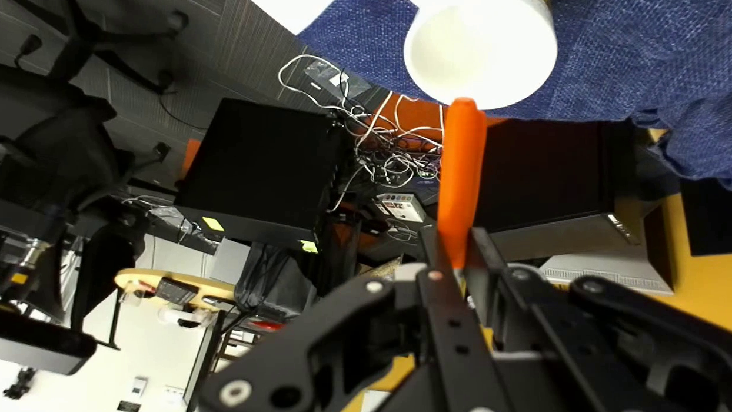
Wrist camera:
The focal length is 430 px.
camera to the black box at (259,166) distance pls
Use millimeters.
Depth: 1643 mm.

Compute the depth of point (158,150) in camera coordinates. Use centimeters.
Roughly 225.6 cm from the viewpoint.

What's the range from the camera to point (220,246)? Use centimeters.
The camera is 346.8 cm from point (220,246).

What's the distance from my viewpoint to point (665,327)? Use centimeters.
Depth: 10.1 cm.

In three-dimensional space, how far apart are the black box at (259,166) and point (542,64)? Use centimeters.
About 147.5 cm, straight-line.

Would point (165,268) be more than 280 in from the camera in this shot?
no

